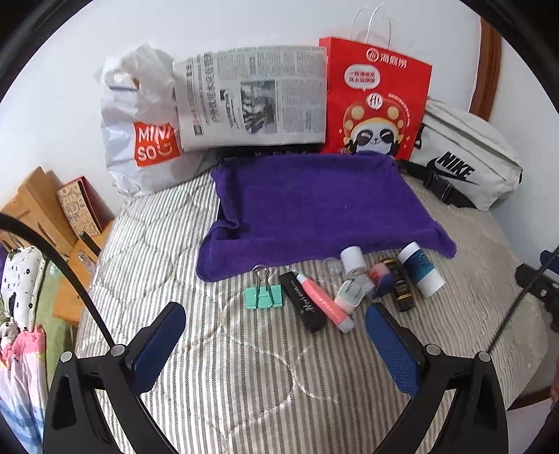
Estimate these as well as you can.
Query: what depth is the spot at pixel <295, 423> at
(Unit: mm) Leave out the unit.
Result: 156
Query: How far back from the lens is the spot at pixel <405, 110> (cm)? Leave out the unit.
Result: 32.0
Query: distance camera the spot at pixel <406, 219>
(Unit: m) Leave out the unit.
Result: 0.320
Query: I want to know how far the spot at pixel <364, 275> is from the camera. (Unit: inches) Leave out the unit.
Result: 9.5
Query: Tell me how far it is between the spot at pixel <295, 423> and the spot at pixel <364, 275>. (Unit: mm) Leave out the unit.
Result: 186
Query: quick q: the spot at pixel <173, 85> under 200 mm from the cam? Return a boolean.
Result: false
